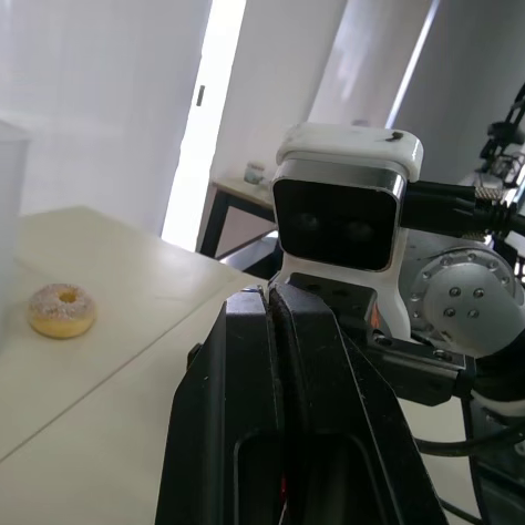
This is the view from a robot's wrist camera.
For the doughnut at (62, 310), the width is 0.074 m.
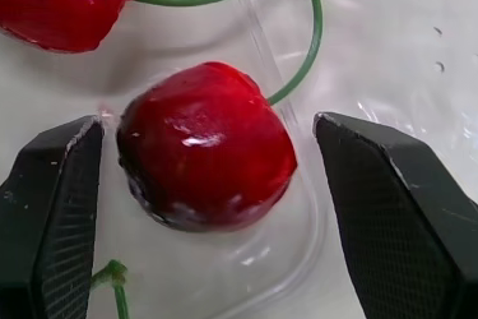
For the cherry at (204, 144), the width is 0.029 m.
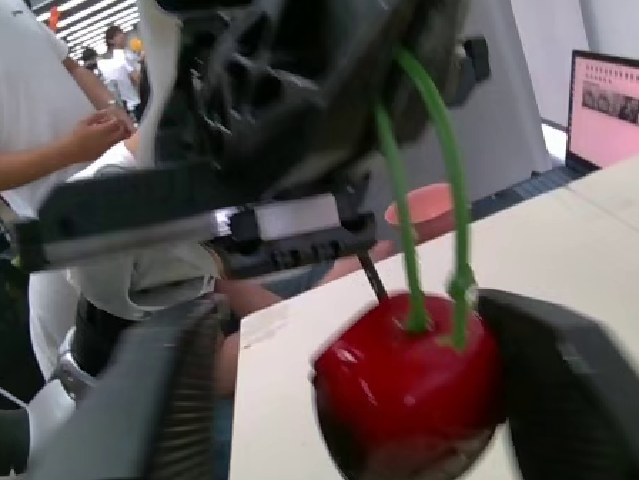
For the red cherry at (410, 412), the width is 0.031 m.
